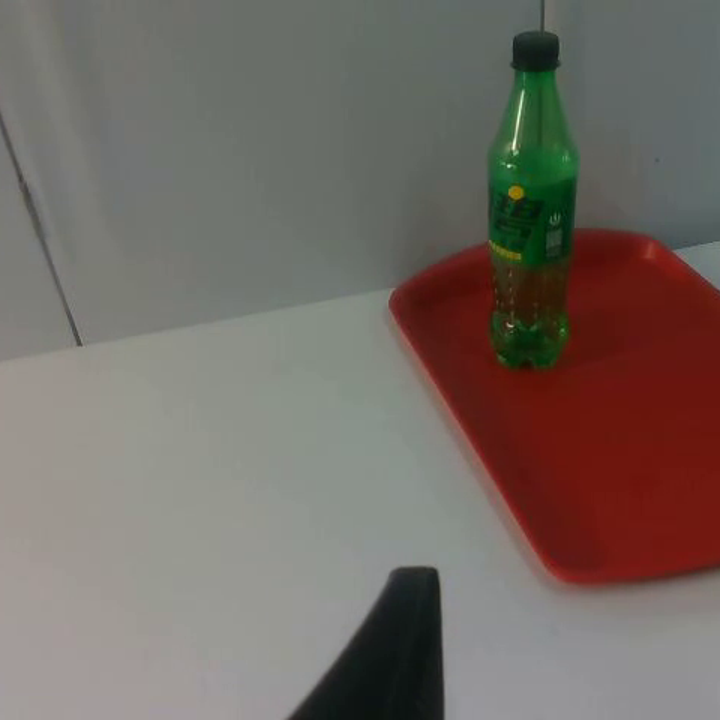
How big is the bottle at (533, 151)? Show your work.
Physical span: about 23.5 cm
Edges: (533, 32), (533, 366)
Span in pixels = 366 - 32 = 334 px
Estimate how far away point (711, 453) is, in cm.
60.8
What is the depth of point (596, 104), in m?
0.729
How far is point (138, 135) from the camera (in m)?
0.630
